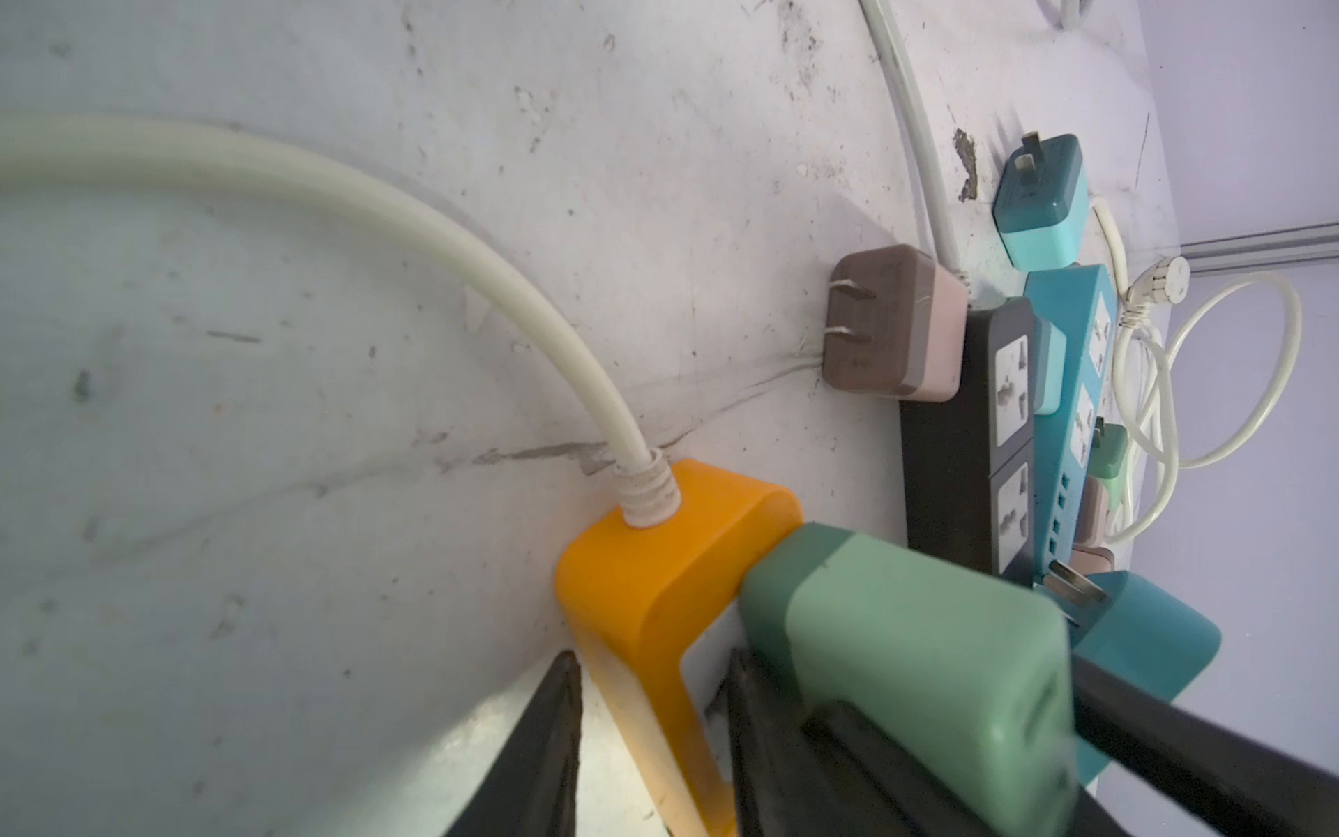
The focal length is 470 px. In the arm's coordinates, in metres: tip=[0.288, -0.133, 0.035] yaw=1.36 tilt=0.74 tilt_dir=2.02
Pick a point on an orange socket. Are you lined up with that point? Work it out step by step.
Orange socket: at (653, 580)
Spot straight below the gripper: (655, 683)
Gap right in the image ≈ -0.005 m
Gap up in the image ≈ 0.022 m
Image right, in the arm's axes = (cos(yaw), sin(yaw)) = (cos(1.36), sin(1.36)) = (0.209, 0.978)
Image up, in the arm's axes = (-sin(yaw), cos(yaw)) = (-0.978, 0.209)
Move = gap right × image right + gap up × image up = -0.005 × (0.209, 0.978) + 0.022 × (-0.978, 0.209) = (-0.023, 0.000) m
Target = tip + move = (0.288, -0.133) + (-0.023, 0.000) = (0.265, -0.133) m
Length of the move = √((-0.023)² + 0.000²) = 0.023 m
Lined up (within 0.02 m)? 0.023 ≥ 0.02, so no
